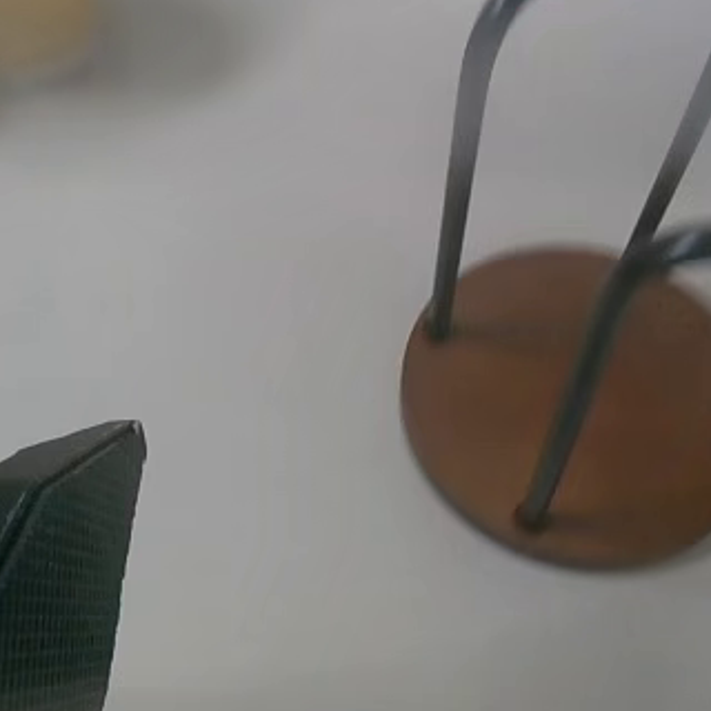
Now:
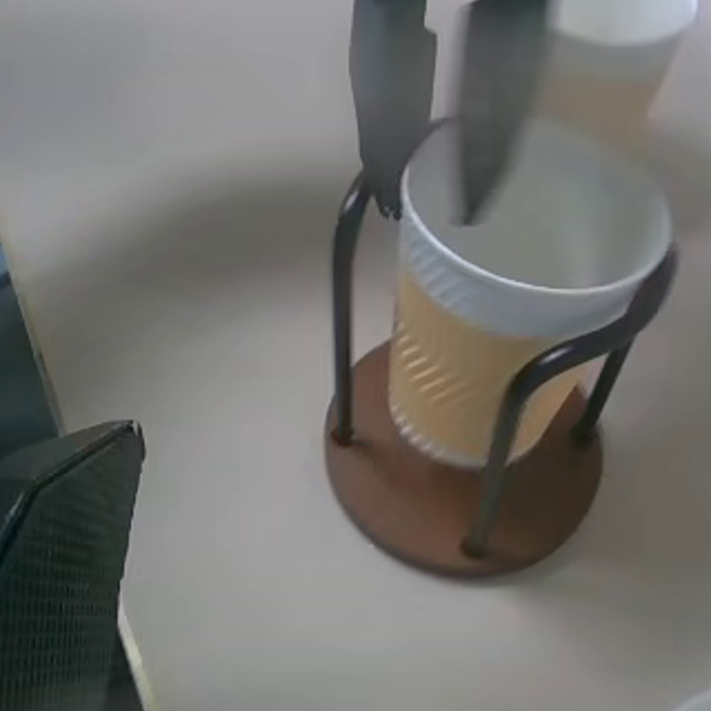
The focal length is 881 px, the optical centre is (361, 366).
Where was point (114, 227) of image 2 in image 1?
out of view
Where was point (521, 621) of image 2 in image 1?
hidden
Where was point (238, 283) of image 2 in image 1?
out of view
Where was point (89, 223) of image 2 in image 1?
out of view
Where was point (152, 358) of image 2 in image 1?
out of view
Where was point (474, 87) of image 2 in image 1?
moved
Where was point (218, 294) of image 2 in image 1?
out of view
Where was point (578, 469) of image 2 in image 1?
hidden
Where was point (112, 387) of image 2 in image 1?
out of view
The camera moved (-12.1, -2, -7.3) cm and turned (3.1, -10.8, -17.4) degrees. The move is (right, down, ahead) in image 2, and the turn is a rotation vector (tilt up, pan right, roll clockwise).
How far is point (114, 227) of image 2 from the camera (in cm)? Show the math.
In image 1: out of view, so can't triangulate
Depth ≈ 39.5 cm
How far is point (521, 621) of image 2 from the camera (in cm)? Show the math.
In image 1: hidden, so can't triangulate
Depth ≈ 29.7 cm
